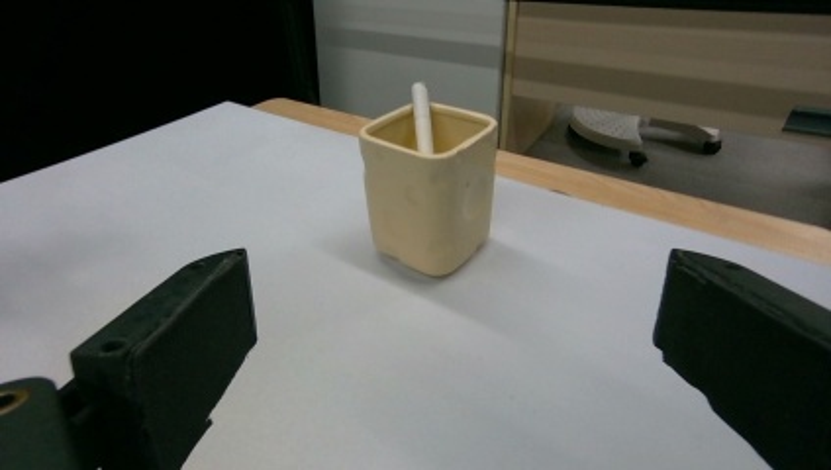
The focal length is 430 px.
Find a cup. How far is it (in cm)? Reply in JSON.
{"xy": [428, 188], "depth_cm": 28.1}
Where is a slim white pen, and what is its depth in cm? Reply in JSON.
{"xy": [420, 91], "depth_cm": 32.9}
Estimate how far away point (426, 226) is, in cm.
29.9
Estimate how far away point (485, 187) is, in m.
0.321
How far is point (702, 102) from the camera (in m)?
1.212
